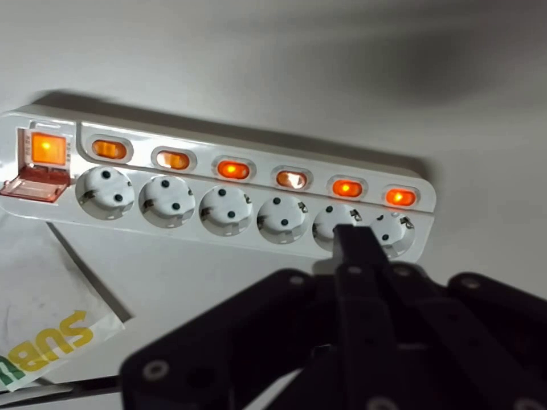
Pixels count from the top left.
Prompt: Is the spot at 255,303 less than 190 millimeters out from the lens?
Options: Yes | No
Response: Yes

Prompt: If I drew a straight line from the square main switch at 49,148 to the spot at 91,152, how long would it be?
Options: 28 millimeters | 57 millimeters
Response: 28 millimeters

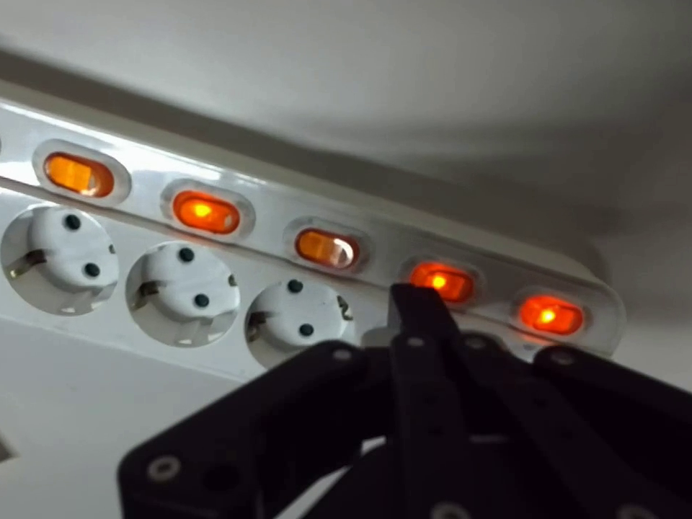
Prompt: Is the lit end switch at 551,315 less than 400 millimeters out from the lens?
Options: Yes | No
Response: Yes

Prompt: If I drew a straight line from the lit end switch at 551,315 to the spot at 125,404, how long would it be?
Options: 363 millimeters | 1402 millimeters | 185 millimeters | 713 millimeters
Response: 185 millimeters

